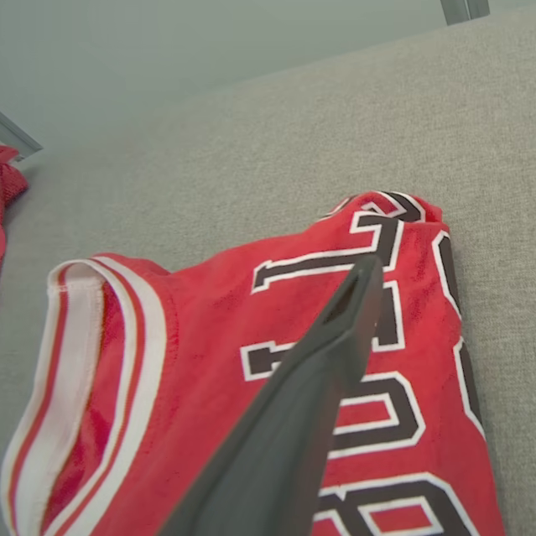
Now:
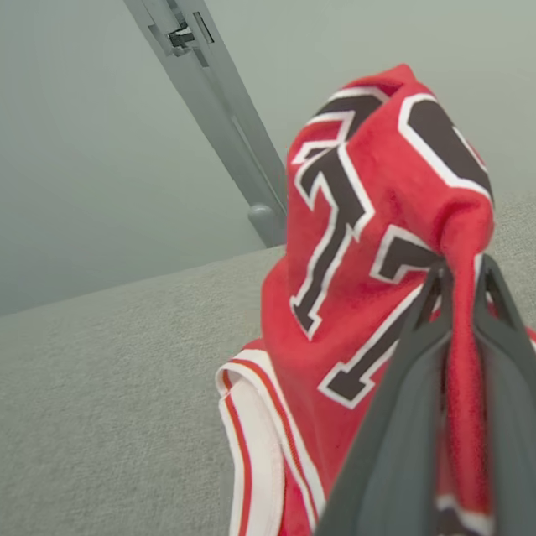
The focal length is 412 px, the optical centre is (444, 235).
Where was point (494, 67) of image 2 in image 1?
out of view
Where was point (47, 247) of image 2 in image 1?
[287, 59]
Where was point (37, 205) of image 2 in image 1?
[285, 14]
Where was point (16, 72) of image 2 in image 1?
out of view
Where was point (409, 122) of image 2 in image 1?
moved
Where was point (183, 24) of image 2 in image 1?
out of view
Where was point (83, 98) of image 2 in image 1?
out of view
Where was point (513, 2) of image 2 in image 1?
out of view
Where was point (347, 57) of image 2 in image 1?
out of view
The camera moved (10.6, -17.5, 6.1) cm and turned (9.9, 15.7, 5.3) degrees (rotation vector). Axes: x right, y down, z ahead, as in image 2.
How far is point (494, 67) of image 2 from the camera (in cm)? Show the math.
Match in image 1: out of view, so can't triangulate
Depth by eye ≈ 57.6 cm
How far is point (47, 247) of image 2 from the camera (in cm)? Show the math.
Match in image 1: (287, 59)
Lens distortion: too large to triangulate
Depth by eye ≈ 59.9 cm
